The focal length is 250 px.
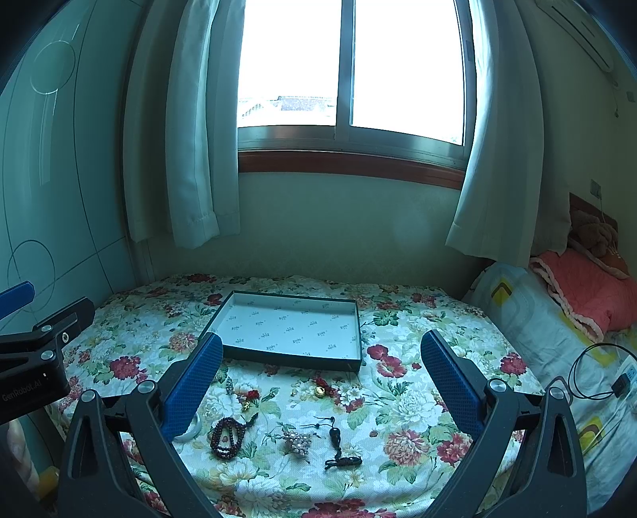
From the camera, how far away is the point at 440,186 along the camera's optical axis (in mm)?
743

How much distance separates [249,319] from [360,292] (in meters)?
0.35

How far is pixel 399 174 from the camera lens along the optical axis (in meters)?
0.74

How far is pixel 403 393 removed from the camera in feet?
1.23

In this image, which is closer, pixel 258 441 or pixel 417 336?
pixel 258 441

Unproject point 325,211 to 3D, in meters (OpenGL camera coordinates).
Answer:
(0.021, 0.156, -0.794)

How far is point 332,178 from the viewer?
2.469ft

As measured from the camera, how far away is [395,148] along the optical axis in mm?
800

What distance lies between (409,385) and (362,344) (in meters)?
0.14

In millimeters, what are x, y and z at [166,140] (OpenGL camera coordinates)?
(-411, 324, -509)

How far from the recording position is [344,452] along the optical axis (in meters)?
0.27

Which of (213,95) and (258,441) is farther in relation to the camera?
(213,95)

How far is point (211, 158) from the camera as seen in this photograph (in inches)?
24.34

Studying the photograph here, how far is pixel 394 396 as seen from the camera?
0.37m

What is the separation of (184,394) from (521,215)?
0.85m

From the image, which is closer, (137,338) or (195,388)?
(195,388)

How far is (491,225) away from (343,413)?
677 mm
